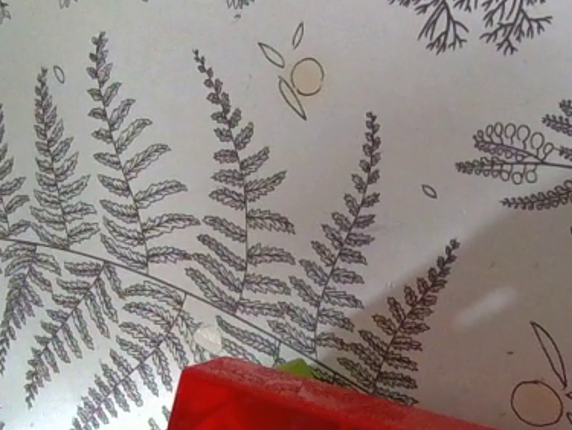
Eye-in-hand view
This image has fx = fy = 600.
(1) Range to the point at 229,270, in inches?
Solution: 5.0 inches
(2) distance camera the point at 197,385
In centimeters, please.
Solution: 8.9 centimeters
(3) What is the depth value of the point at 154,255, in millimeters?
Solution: 137 millimeters
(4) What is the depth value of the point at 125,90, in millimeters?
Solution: 142 millimeters
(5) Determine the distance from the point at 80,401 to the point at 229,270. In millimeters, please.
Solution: 55 millimeters
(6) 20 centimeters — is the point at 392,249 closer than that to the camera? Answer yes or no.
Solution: Yes
